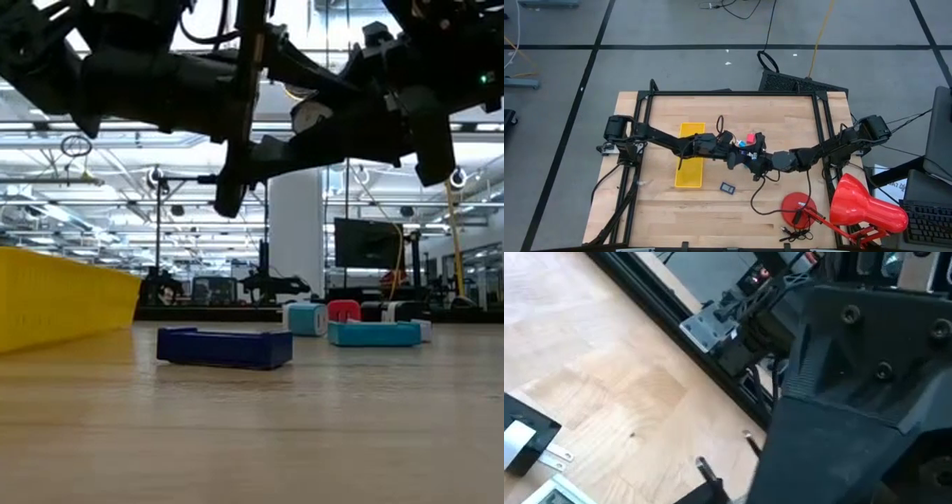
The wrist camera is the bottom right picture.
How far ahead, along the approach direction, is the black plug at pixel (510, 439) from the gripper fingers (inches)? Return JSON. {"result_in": 3.2}
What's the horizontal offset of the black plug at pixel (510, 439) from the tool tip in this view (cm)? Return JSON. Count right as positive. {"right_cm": -15.4}
